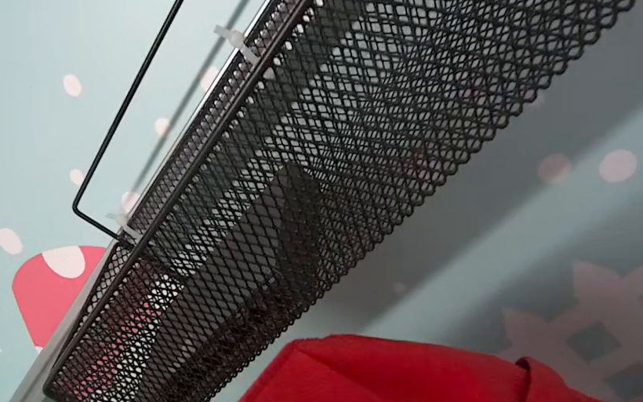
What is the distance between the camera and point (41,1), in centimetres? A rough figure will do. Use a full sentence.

Looking through the camera, point (41,1) is about 40 cm away.

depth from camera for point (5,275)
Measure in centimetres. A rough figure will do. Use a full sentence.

From the viewpoint of this photo, point (5,275) is 51 cm away.

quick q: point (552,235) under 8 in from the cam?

no

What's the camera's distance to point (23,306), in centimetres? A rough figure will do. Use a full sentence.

Along the camera's viewing axis, point (23,306) is 53 cm out.

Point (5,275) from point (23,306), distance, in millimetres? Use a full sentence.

Between point (5,275) and point (23,306), the distance is 38 mm.

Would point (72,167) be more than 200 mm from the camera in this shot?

yes

